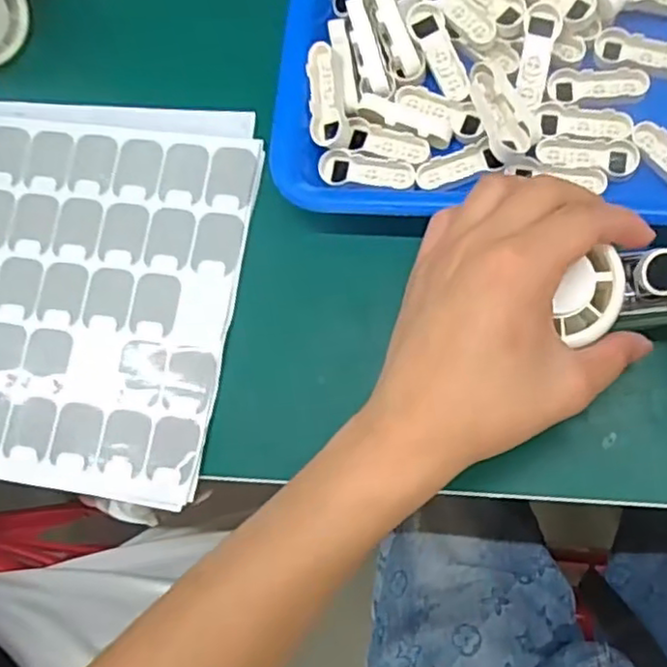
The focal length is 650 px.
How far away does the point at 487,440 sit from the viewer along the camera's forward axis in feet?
0.771

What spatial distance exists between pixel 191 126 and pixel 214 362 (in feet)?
0.436

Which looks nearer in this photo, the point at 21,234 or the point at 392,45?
the point at 392,45

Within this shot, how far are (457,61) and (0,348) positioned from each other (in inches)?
11.27

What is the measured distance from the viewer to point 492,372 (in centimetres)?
23.1

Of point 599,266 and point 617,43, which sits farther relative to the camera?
point 617,43

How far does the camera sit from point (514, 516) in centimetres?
50.8

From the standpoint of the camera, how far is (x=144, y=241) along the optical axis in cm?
38.0

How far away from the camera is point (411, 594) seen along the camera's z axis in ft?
1.575

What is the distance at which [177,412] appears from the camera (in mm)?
352

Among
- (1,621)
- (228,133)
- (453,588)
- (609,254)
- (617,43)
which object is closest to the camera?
(609,254)

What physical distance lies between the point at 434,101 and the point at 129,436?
0.773 ft

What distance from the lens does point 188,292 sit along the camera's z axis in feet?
1.205

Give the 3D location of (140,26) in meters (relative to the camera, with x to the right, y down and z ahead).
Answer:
(-0.120, -0.197, 0.479)

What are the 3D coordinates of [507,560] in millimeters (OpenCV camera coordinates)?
(140, 182, 492)

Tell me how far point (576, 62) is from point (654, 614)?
389 mm

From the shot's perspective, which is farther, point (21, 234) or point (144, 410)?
point (21, 234)

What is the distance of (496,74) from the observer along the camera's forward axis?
333mm

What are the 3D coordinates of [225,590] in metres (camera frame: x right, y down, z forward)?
(-0.038, 0.094, 0.239)

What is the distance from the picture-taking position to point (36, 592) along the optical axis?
602 millimetres

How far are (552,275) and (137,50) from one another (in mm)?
362

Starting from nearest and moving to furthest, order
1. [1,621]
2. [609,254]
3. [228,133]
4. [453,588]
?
[609,254], [228,133], [453,588], [1,621]

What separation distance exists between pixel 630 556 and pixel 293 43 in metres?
0.445
